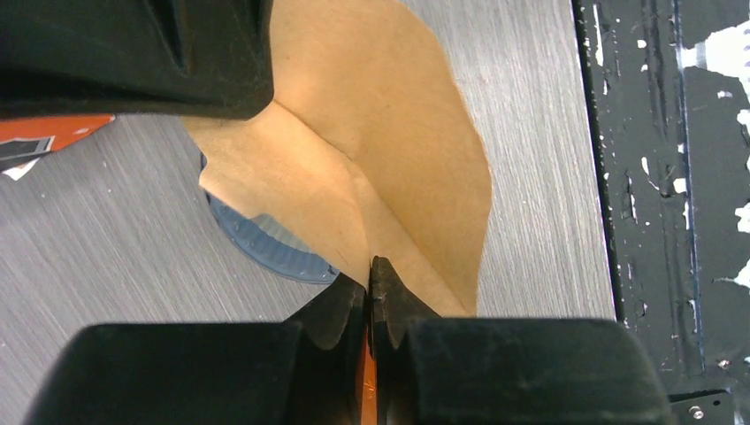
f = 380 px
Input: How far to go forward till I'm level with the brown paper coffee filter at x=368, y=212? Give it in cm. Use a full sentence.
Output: The axial distance from the jaws to the brown paper coffee filter at x=368, y=212 is 0.9 centimetres.
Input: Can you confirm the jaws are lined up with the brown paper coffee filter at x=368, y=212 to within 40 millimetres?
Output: Yes
